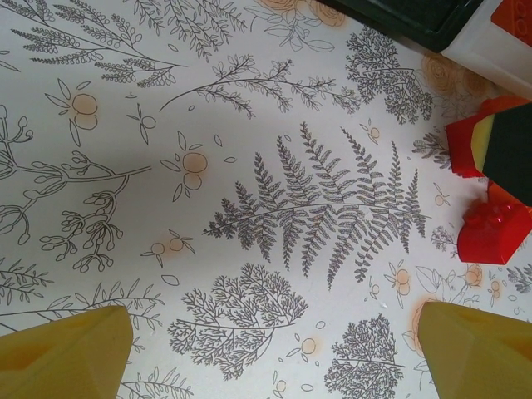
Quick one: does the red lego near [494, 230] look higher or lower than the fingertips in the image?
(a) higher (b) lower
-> a
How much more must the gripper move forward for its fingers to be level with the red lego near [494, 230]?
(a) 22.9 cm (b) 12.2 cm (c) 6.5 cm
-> b
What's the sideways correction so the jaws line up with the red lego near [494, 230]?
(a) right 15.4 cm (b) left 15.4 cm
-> a
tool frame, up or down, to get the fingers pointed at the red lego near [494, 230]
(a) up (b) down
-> b
